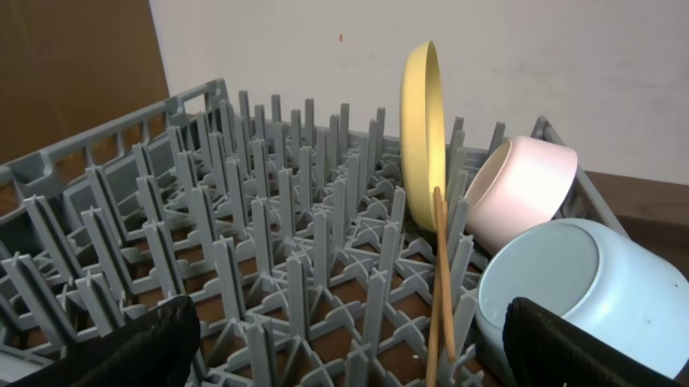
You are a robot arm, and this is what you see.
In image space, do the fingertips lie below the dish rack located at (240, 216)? yes
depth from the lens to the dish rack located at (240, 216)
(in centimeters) 36.4
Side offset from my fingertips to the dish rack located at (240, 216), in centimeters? left 11.1
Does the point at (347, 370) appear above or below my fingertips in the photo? below
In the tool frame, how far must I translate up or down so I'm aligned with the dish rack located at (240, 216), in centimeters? down 10.9
